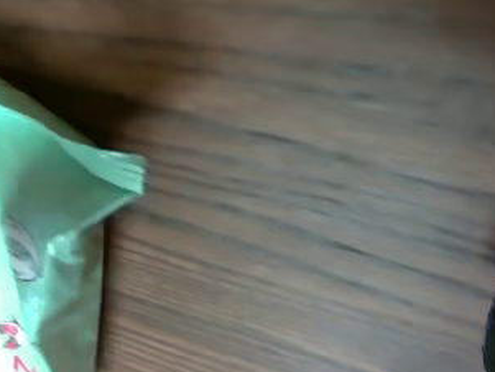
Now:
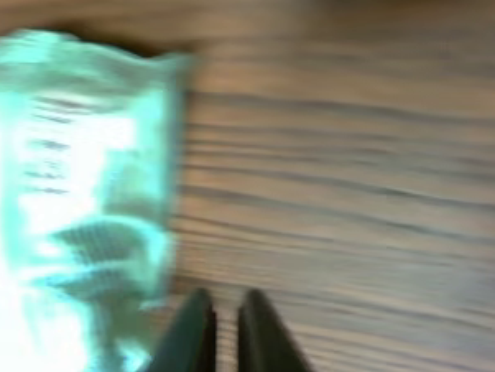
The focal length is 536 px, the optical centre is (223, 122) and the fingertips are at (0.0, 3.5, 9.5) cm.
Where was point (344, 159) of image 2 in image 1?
[293, 202]
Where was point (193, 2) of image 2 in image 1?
out of view
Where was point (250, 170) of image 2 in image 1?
[186, 195]
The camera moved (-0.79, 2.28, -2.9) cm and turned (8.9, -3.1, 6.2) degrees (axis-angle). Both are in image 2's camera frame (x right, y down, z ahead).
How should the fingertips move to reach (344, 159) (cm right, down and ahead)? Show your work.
Match in image 1: (293, 202)
Lens distortion: small
With the camera's turn undone = (293, 202) rotated by (-8.9, 3.1, -6.2) degrees = (339, 281)
Shift in y = 281 - 159 = 122 px
Pixels from centre = 281 - 122 = 159 px
Depth = (focal length * move down - pixels from centre * move ahead) / shift = (536 * 2.28 - 159 * (-2.9)) / 122 = (1222.08 - (-461.1)) / 122 = 1683.18 / 122 = 13.8 cm
Right of the camera = (x - centre x) * depth / focal length = (344 - 223) * 13.8 / 536 = 3.1 cm
Down from the camera = (y - centre y) * depth / focal length = (159 - 122) * 13.8 / 536 = 1.0 cm
From the fingertips = (right, down, depth) - fingertips = (3.1, 1.0, 13.8) - (0.0, 3.5, 9.5) = (3.1, -2.5, 4.3) cm
Between the fingers? no
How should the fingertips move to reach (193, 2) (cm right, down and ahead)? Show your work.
Match in image 1: out of view, so can't triangulate
Depth by eye ~ 13.4 cm
Right of the camera = (x - centre x) * depth / focal length = (193 - 223) * 13.4 / 536 = -0.8 cm
Down from the camera = (y - centre y) * depth / focal length = (2 - 122) * 13.4 / 536 = -3.0 cm
From the fingertips = (right, down, depth) - fingertips = (-0.8, -3.0, 13.4) - (0.0, 3.5, 9.5) = (-0.8, -6.5, 3.9) cm
Between the fingers? no
